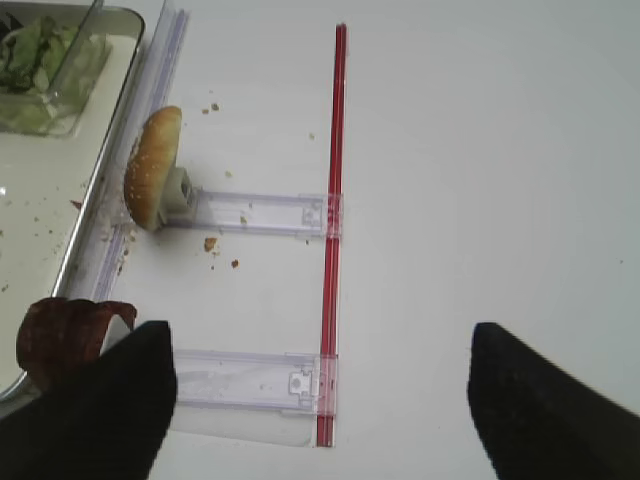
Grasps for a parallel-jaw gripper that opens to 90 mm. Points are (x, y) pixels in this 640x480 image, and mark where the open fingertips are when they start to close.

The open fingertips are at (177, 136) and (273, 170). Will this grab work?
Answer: No

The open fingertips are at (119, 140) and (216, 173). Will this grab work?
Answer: Yes

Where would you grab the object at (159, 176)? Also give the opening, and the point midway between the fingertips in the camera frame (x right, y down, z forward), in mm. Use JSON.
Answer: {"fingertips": [[124, 161], [195, 179]], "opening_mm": 53, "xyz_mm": [-113, -38, 339]}

